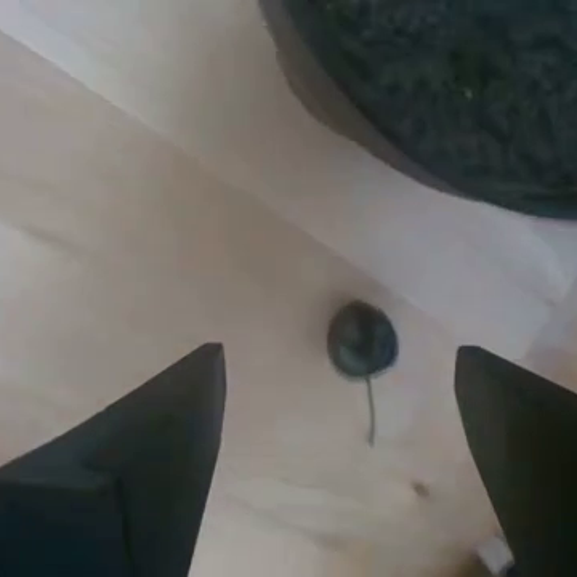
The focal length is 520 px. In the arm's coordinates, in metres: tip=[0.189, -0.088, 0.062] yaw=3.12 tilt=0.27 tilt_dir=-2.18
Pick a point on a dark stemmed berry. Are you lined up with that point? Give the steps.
Dark stemmed berry: at (361, 340)
Going straight down, the gripper lands at: (304, 307)
Error right in the image: about 0.020 m
Error up in the image: about -0.012 m
Image right, in the arm's axes = (cos(yaw), sin(yaw)) = (cos(3.12), sin(3.12)) = (-1.000, 0.022)
Image up, in the arm's axes = (-sin(yaw), cos(yaw)) = (-0.022, -1.000)
Move = error right * image right + error up * image up = 0.020 * (-1.000, 0.022) + (-0.012) * (-0.022, -1.000) = (-0.020, 0.012) m
Goal = tip + move = (0.189, -0.088) + (-0.020, 0.012) = (0.169, -0.076) m
Distance to move = sqrt((-0.020)^2 + 0.012^2) = 0.023 m
Lined up (within 0.02 m)? 0.023 >= 0.02, so no
